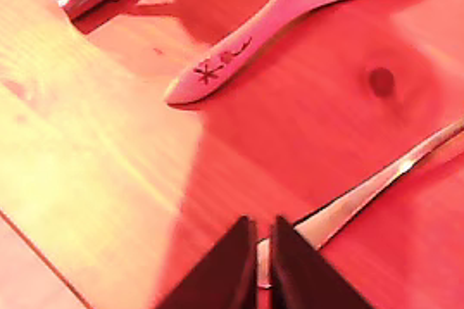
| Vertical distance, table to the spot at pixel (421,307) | 0 millimetres |
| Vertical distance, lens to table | 291 millimetres |
